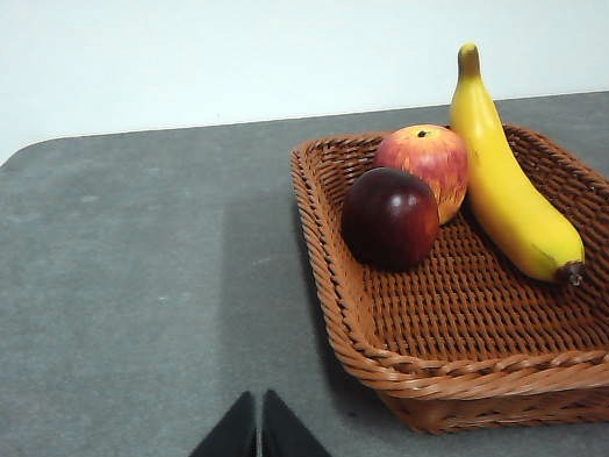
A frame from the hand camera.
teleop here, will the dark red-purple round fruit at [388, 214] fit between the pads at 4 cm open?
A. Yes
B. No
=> B
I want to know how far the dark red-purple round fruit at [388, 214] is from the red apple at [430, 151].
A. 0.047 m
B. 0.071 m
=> B
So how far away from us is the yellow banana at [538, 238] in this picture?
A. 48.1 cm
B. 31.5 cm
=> B
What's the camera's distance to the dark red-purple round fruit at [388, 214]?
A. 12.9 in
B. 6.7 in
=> A
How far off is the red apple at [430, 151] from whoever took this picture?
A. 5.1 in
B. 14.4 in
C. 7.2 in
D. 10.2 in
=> B
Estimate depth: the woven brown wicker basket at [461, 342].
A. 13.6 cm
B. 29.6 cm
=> B
